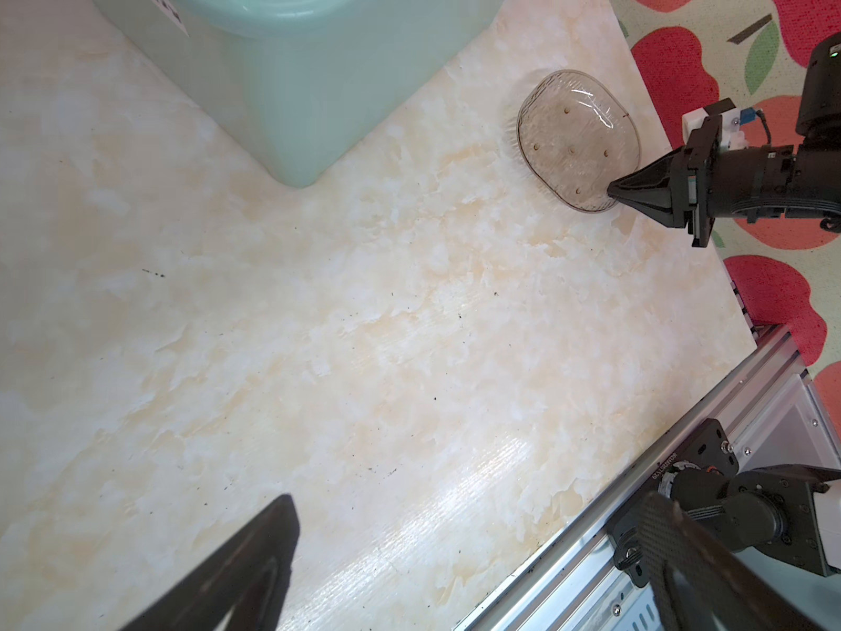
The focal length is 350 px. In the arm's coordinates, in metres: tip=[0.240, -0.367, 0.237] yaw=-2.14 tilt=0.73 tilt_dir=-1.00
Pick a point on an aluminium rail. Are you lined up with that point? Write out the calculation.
Aluminium rail: at (686, 428)
Where the gripper would land if it went straight down: (375, 422)
Offset right in the picture ≈ 0.364 m
Offset up in the picture ≈ -0.023 m
Picture right, in the arm's axes = (cos(yaw), sin(yaw)) = (cos(-2.14), sin(-2.14)) = (-0.539, -0.842)
Picture up, in the arm's axes = (-sin(yaw), cos(yaw)) = (0.842, -0.539)
Move = offset right × picture right + offset up × picture up = 0.364 × (-0.539, -0.842) + (-0.023) × (0.842, -0.539) = (-0.216, -0.294) m
New position = tip + move = (0.240, -0.367) + (-0.216, -0.294) = (0.024, -0.661) m
Length of the move = √((-0.216)² + (-0.294)²) = 0.365 m
Lined up (within 0.02 m)? 0.365 ≥ 0.02, so no
